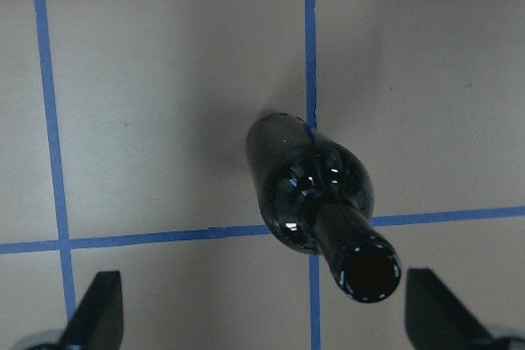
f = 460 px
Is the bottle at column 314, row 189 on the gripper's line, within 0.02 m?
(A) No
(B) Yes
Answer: A
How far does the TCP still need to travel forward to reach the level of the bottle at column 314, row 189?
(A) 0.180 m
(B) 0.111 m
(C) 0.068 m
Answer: B
